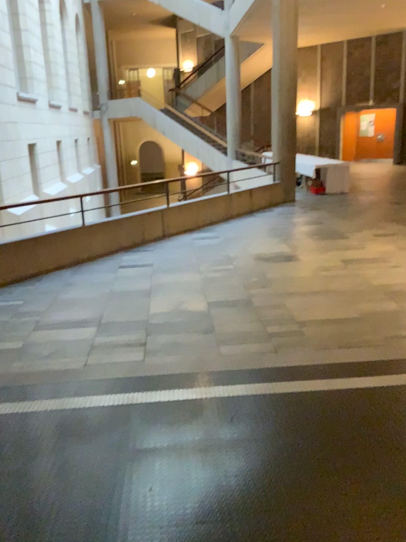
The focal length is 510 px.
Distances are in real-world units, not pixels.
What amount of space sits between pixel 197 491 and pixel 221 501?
131 mm

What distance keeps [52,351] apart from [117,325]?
2.21 ft

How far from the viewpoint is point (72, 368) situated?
3879 mm

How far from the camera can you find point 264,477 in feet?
8.11

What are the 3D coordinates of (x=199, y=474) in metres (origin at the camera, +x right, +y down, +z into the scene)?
(-0.02, 0.99, 2.51)

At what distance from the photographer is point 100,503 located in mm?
2327

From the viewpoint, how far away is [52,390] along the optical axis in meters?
3.51

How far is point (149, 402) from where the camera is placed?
3273 mm

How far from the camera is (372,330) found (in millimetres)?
4347

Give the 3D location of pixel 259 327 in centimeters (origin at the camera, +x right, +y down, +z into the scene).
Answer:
(50, 50, 451)

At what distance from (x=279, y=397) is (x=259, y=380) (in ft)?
0.90

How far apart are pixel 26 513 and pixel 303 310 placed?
3.16m

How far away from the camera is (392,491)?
2316 millimetres

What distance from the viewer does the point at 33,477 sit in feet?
8.35

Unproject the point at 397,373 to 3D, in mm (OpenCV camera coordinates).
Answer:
(1333, 706, 3537)

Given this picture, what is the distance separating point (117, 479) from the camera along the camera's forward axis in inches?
98.2

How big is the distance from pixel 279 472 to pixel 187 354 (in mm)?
1669
